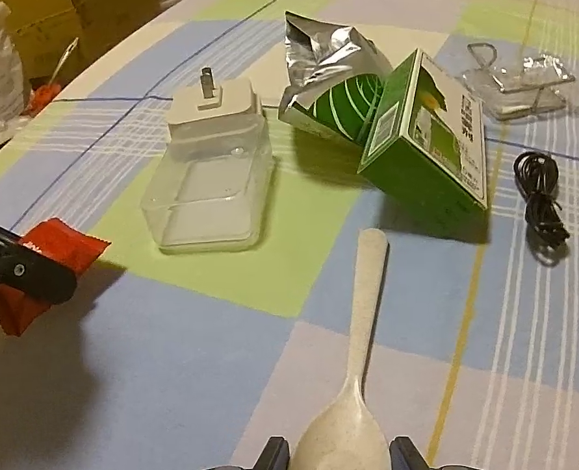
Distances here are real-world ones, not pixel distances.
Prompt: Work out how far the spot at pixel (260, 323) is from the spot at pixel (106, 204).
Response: 149mm

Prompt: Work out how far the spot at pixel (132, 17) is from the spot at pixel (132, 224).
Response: 1232mm

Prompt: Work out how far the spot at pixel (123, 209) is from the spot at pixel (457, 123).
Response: 201mm

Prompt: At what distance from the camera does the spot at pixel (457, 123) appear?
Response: 249mm

